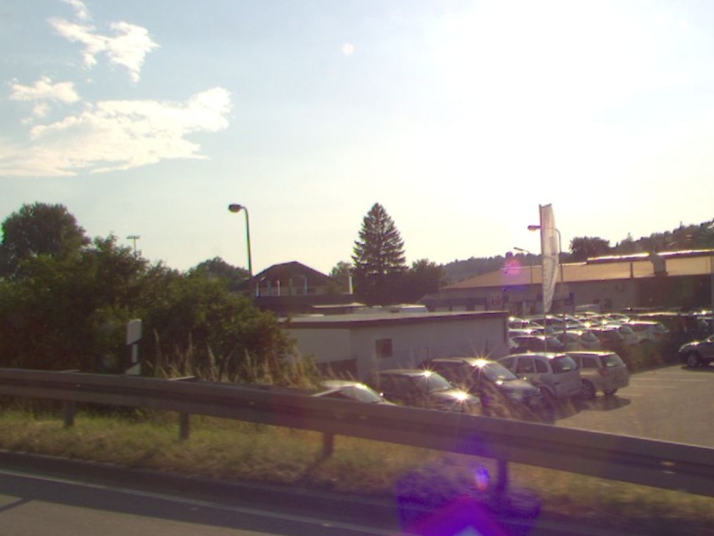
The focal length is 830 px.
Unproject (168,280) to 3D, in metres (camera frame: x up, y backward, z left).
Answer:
(-0.24, -16.58, 3.46)

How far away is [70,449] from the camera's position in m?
8.90

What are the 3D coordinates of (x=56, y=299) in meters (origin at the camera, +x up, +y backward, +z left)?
(-0.52, -14.96, 4.92)

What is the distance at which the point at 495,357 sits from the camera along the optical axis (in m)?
30.3

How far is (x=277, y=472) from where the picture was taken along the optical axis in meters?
7.20

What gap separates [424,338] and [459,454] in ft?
70.9

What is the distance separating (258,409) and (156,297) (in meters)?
9.03

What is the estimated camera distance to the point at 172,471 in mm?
7702

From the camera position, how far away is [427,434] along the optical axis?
21.4 ft

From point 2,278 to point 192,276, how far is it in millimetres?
4006

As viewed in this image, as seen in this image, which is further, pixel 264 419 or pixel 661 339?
pixel 661 339

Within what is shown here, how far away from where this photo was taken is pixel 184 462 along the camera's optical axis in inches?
308

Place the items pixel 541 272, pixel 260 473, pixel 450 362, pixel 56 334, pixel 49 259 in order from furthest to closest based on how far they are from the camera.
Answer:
1. pixel 541 272
2. pixel 450 362
3. pixel 49 259
4. pixel 56 334
5. pixel 260 473

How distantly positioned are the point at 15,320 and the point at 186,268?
2.94 metres

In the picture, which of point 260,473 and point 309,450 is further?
point 309,450

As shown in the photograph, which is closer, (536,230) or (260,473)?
(260,473)

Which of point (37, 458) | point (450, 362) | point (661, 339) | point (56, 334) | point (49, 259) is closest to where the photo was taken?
point (37, 458)

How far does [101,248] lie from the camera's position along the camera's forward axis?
15.0 m

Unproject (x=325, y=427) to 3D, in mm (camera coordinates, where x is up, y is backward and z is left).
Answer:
(-1312, -7193, 244)

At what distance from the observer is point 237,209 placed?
24594 mm

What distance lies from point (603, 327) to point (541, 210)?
9.48 meters

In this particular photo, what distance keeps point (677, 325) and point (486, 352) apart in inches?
603

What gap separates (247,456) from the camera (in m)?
7.90
